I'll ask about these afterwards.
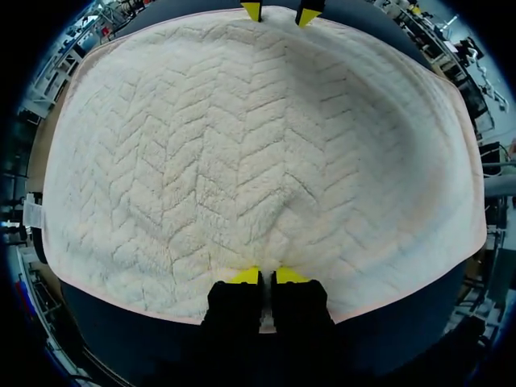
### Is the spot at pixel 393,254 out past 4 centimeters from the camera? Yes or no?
Yes

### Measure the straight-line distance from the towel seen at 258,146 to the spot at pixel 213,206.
4.4 centimeters

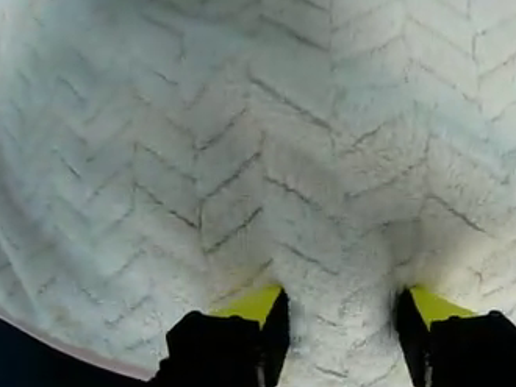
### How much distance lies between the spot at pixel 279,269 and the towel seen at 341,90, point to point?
6.4 centimeters

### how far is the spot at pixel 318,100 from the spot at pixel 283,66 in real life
1.9 centimeters

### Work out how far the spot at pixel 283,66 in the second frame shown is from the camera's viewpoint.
11.1 centimeters

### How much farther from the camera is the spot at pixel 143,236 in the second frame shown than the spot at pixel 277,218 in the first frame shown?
2.7 centimeters

